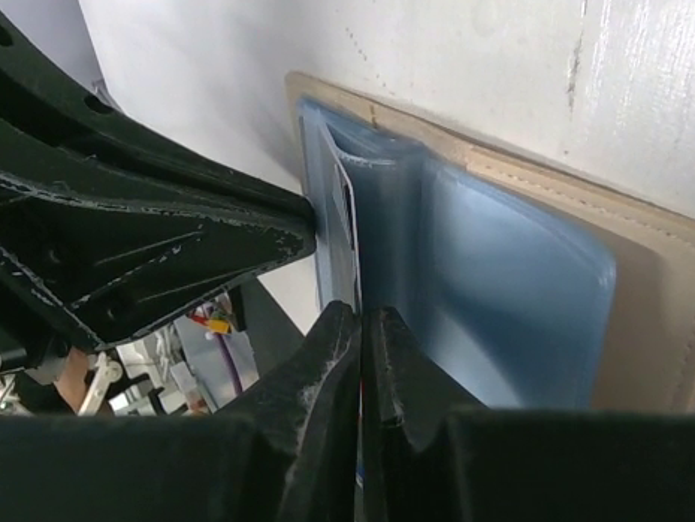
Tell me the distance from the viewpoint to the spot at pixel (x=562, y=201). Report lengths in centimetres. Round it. 12 cm.
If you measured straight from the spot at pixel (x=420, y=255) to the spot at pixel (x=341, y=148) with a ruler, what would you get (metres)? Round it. 0.04 m.
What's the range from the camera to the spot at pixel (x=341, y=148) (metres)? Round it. 0.16 m.
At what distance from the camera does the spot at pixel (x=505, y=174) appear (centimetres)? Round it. 13 cm.
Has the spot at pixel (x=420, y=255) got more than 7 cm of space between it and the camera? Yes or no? Yes.
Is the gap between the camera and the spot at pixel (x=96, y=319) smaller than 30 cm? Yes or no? Yes.
